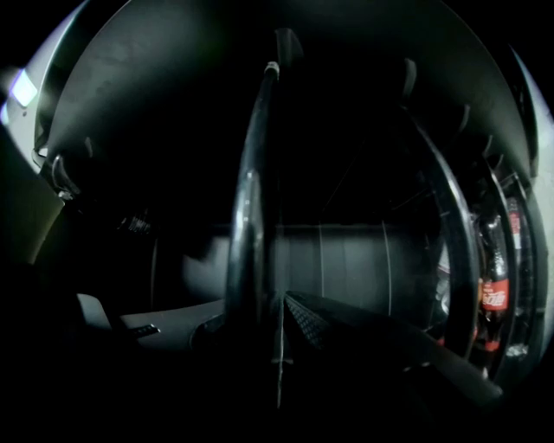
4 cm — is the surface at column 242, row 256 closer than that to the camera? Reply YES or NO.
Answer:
NO.
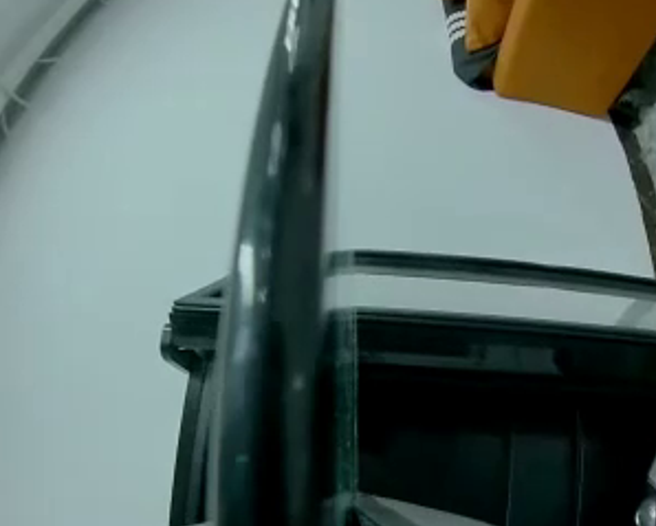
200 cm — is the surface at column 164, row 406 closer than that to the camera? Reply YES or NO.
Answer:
YES.
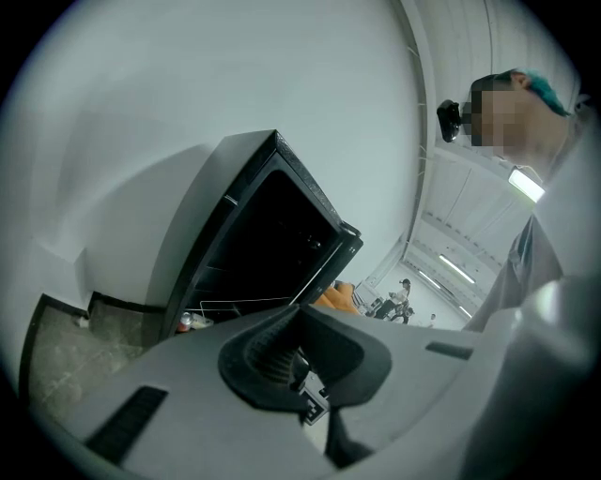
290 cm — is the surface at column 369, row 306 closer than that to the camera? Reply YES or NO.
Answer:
YES.
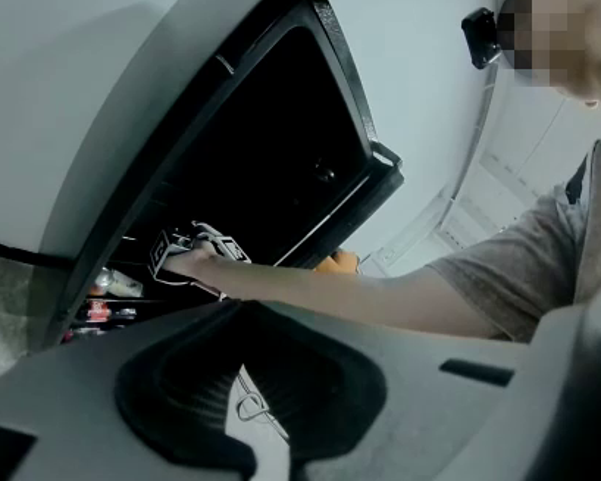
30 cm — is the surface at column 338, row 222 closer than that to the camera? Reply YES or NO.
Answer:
NO.
